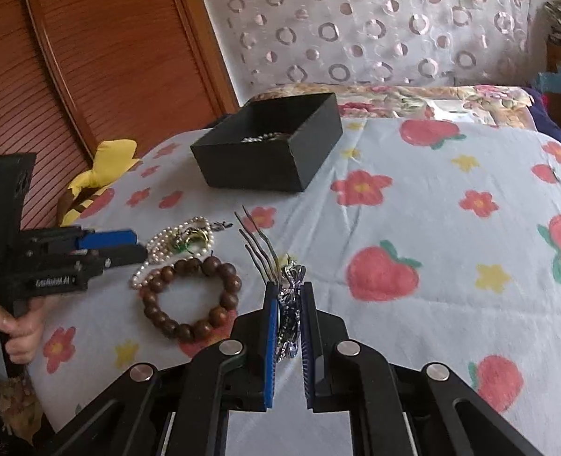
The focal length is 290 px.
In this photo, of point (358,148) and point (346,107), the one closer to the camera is point (358,148).
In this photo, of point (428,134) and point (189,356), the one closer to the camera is point (189,356).
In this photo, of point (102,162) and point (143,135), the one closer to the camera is point (102,162).
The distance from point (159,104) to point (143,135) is 6.3 in.
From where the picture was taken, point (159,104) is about 40.6 in away.
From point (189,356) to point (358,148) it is 10.5 in.
